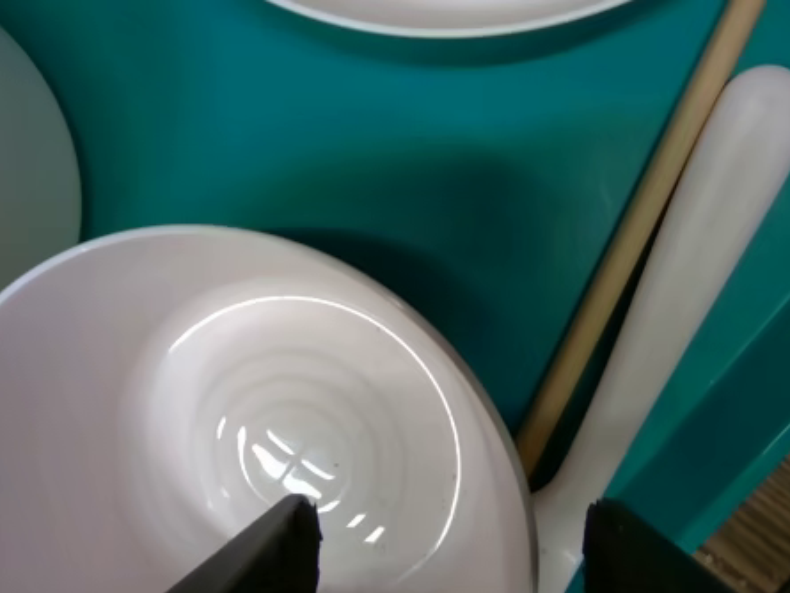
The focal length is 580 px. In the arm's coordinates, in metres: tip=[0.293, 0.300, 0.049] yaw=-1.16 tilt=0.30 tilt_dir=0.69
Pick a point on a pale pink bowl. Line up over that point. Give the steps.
Pale pink bowl: pixel (206, 442)
Going straight down, the gripper lands at: (466, 432)
Offset right in the picture ≈ -0.068 m
Offset up in the picture ≈ -0.006 m
Picture right, in the arm's axes = (cos(yaw), sin(yaw)) = (cos(-1.16), sin(-1.16)) = (0.399, -0.917)
Picture up, in the arm's axes = (-sin(yaw), cos(yaw)) = (0.917, 0.399)
Move = offset right · picture right + offset up · picture up = -0.068 · (0.399, -0.917) + (-0.006) · (0.917, 0.399) = (-0.033, 0.060) m
Target = tip + move = (0.293, 0.300) + (-0.033, 0.060) = (0.260, 0.360) m
Distance to move = √((-0.033)² + 0.060²) = 0.068 m
Lined up before the move (within 0.02 m)? 0.068 ≥ 0.02, so no
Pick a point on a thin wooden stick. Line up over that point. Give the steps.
Thin wooden stick: pixel (629, 238)
Going straight down, the gripper lands at: (466, 432)
Offset right in the picture ≈ 0.037 m
Offset up in the picture ≈ 0.046 m
Picture right, in the arm's axes = (cos(yaw), sin(yaw)) = (cos(-1.16), sin(-1.16)) = (0.399, -0.917)
Picture up, in the arm's axes = (-sin(yaw), cos(yaw)) = (0.917, 0.399)
Move = offset right · picture right + offset up · picture up = 0.037 · (0.399, -0.917) + 0.046 · (0.917, 0.399) = (0.057, -0.016) m
Target = tip + move = (0.293, 0.300) + (0.057, -0.016) = (0.350, 0.284) m
Distance to move = √(0.057² + (-0.016)²) = 0.059 m
Lined up before the move (within 0.02 m)? 0.059 ≥ 0.02, so no
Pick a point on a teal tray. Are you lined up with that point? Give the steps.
Teal tray: pixel (418, 160)
Going straight down, the gripper lands at: (466, 432)
Offset right in the picture ≈ -0.012 m
Offset up in the picture ≈ 0.065 m
Picture right, in the arm's axes = (cos(yaw), sin(yaw)) = (cos(-1.16), sin(-1.16)) = (0.399, -0.917)
Picture up, in the arm's axes = (-sin(yaw), cos(yaw)) = (0.917, 0.399)
Move = offset right · picture right + offset up · picture up = -0.012 · (0.399, -0.917) + 0.065 · (0.917, 0.399) = (0.055, 0.037) m
Target = tip + move = (0.293, 0.300) + (0.055, 0.037) = (0.348, 0.337) m
Distance to move = √(0.055² + 0.037²) = 0.066 m
Lined up (within 0.02 m)? 0.066 ≥ 0.02, so no
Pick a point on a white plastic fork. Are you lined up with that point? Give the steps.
White plastic fork: pixel (703, 267)
Going straight down, the gripper lands at: (466, 432)
Offset right in the picture ≈ 0.052 m
Offset up in the picture ≈ 0.041 m
Picture right, in the arm's axes = (cos(yaw), sin(yaw)) = (cos(-1.16), sin(-1.16)) = (0.399, -0.917)
Picture up, in the arm's axes = (-sin(yaw), cos(yaw)) = (0.917, 0.399)
Move = offset right · picture right + offset up · picture up = 0.052 · (0.399, -0.917) + 0.041 · (0.917, 0.399) = (0.058, -0.031) m
Target = tip + move = (0.293, 0.300) + (0.058, -0.031) = (0.351, 0.269) m
Distance to move = √(0.058² + (-0.031)²) = 0.066 m
Lined up (within 0.02 m)? 0.066 ≥ 0.02, so no
